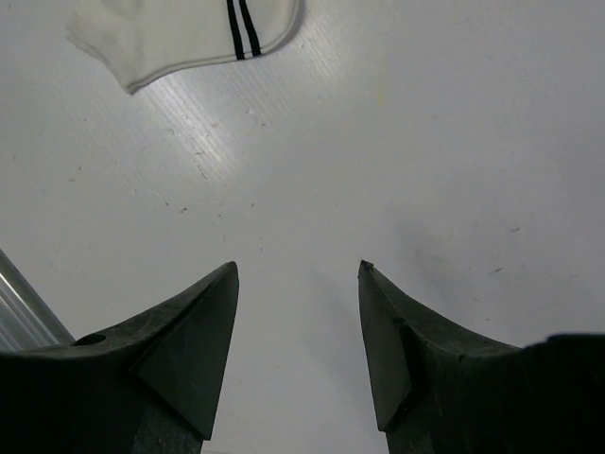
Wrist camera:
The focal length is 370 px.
Along the camera's viewing axis, the point at (485, 252) is 30.4 centimetres out.
In this image, the depth of the point at (349, 438) is roughly 35.5 centimetres.
The image puts the point at (166, 206) at a depth of 32.9 centimetres.
Given the point at (404, 298) and the point at (460, 310), the farther one from the lens is the point at (460, 310).
Measured from the camera, the point at (333, 383) is 34.5 centimetres away.
The estimated depth of the point at (124, 176) from the camera is 32.8 centimetres.
